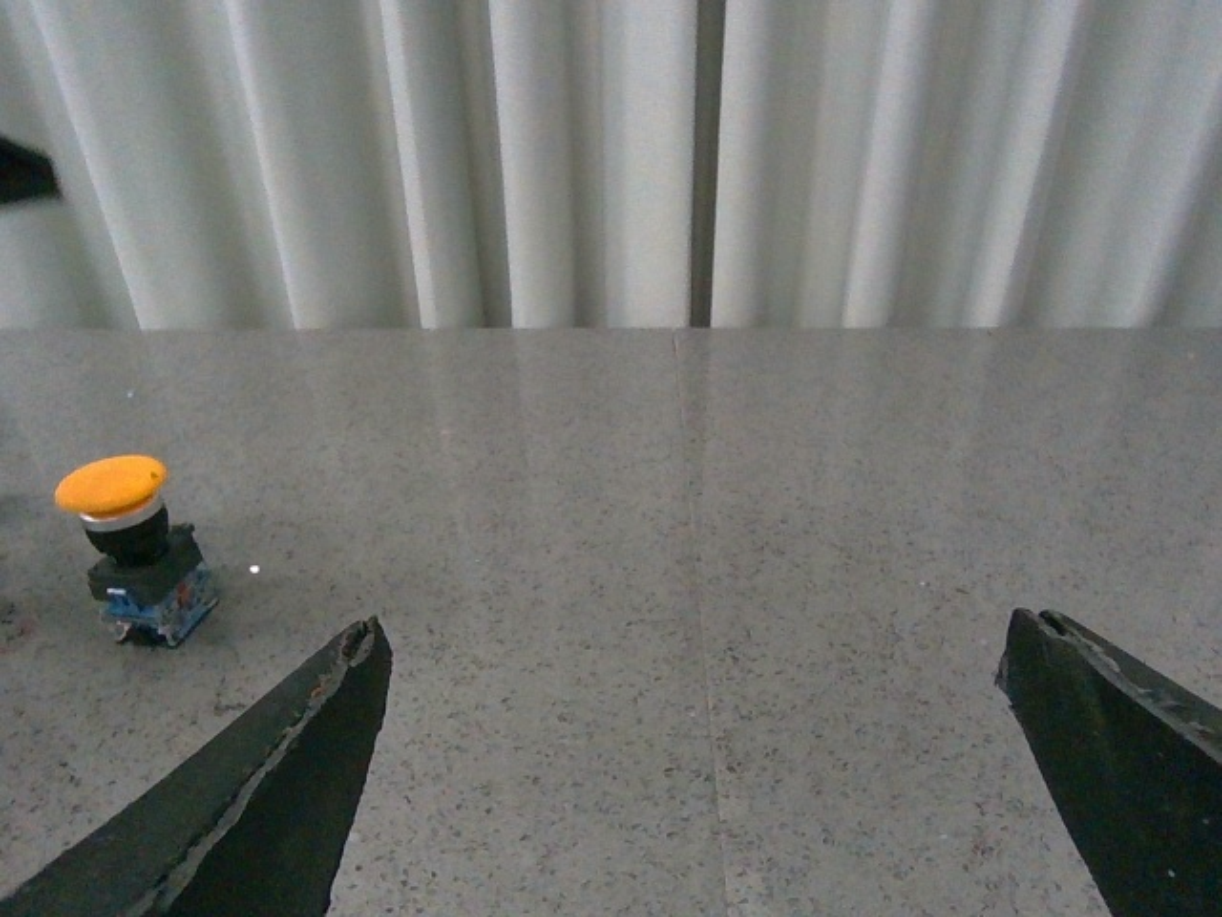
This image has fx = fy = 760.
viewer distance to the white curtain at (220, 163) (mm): 646
